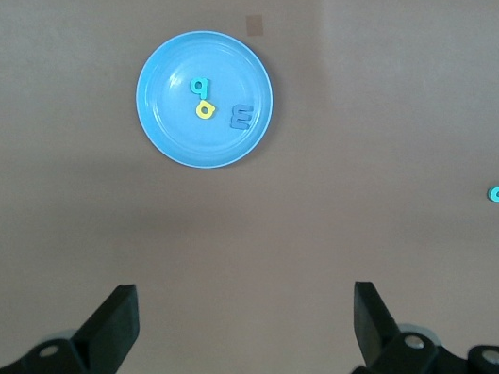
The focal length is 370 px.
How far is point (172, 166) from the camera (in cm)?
57.0
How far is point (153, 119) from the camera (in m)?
0.55
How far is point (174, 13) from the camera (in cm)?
53.7
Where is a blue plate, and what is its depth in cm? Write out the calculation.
Pixel: (204, 93)
Endpoints: (204, 31), (204, 168)
Apparent span = 168 - 31 = 137 px
True span ≈ 19.9 cm
Distance from the camera = focal length · true span / apparent span = 370 · 19.9 / 137 = 53.7 cm
